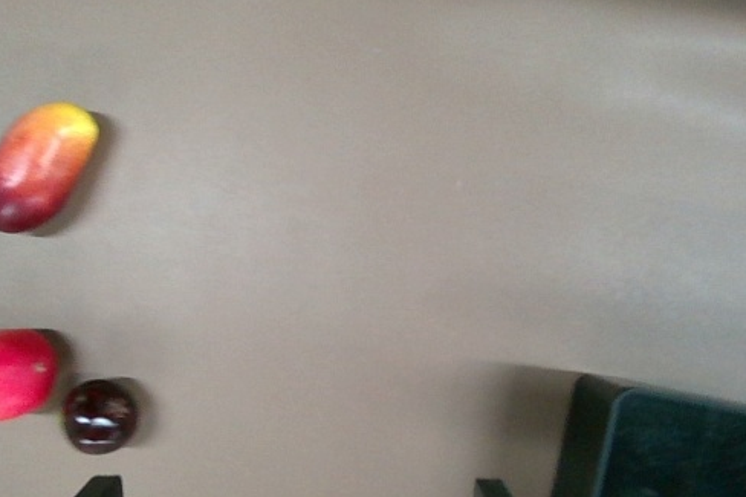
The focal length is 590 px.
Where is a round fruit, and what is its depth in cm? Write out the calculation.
Pixel: (101, 415)
Opposite edges: (63, 416), (138, 416)
Size in the image = 138 − 63 = 75 px
Actual size ≈ 5.7 cm
Distance from the camera = focal length × actual size ÷ size in the image = 590 × 5.7 ÷ 75 = 44.8 cm
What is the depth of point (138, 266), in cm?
51.0
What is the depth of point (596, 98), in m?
0.474
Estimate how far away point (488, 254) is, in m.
0.486
